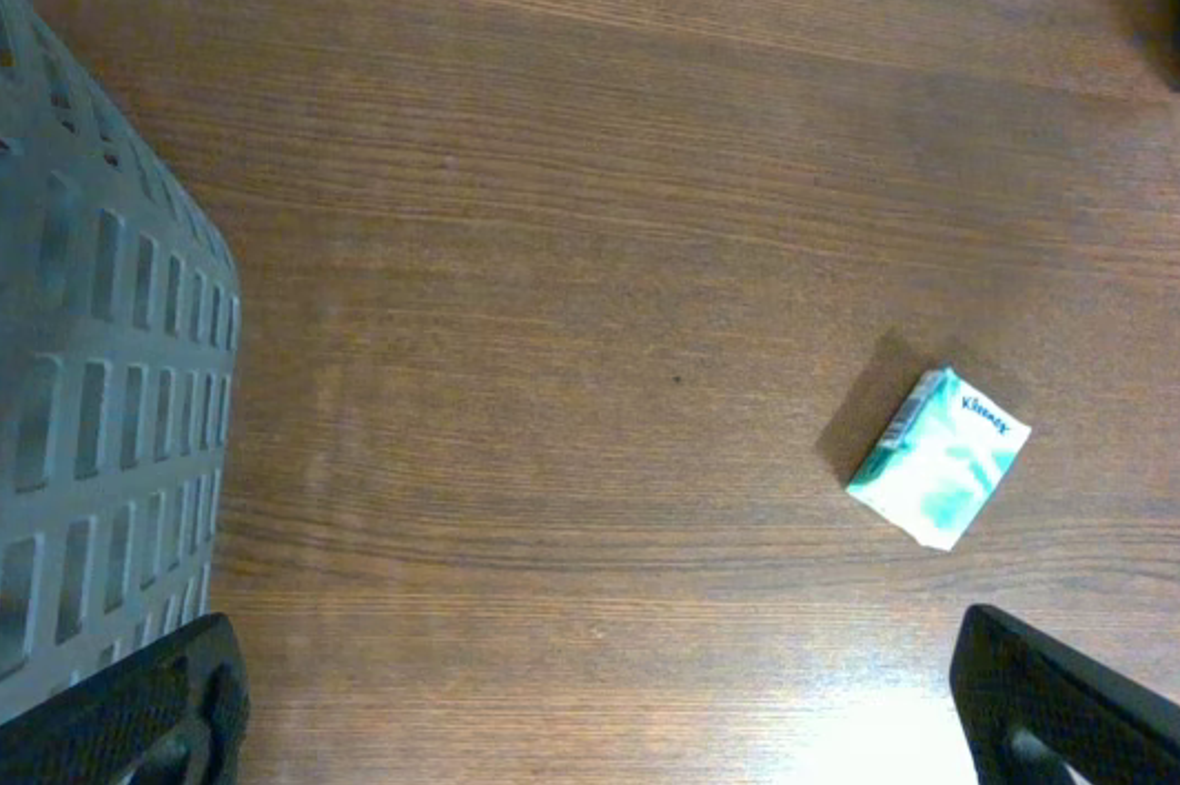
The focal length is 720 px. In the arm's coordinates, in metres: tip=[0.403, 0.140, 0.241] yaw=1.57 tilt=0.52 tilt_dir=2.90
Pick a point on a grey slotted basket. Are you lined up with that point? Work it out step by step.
Grey slotted basket: pixel (65, 307)
Where the gripper would land: (529, 490)
Gap right in the picture ~ -0.104 m
Gap up in the picture ~ 0.054 m
Picture right, in the arm's axes = (cos(yaw), sin(yaw)) = (cos(1.57), sin(1.57)) = (0.001, 1.000)
Picture up, in the arm's axes = (-sin(yaw), cos(yaw)) = (-1.000, 0.001)
Move = gap right * picture right + gap up * picture up = -0.104 * (0.001, 1.000) + 0.054 * (-1.000, 0.001) = (-0.054, -0.104) m
Goal = tip + move = (0.403, 0.140) + (-0.054, -0.104) = (0.349, 0.036) m
Length of the move = sqrt((-0.054)**2 + (-0.104)**2) = 0.117 m
Lined up (within 0.02 m)? 0.117 >= 0.02, so no
